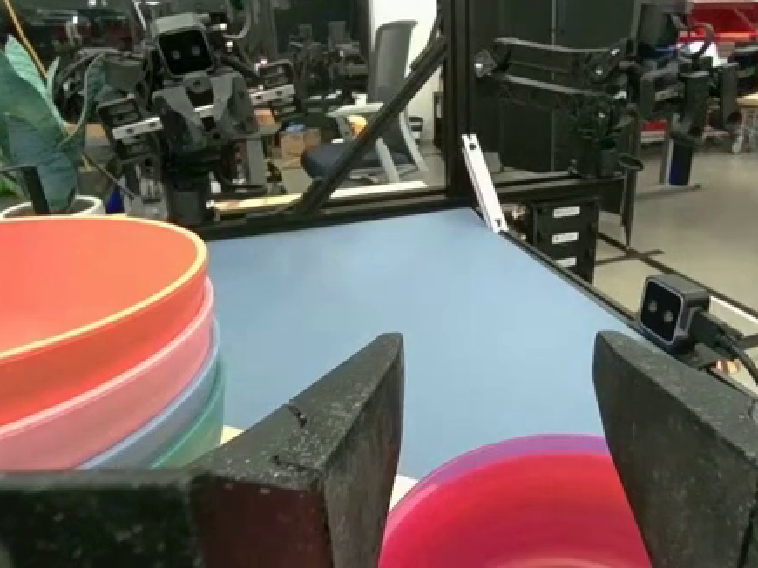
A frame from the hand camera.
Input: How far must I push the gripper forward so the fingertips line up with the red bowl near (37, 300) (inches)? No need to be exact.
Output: about 5 inches
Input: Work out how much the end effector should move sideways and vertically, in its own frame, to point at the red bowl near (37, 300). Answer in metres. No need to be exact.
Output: 0.20 metres to the left, then 0.05 metres down
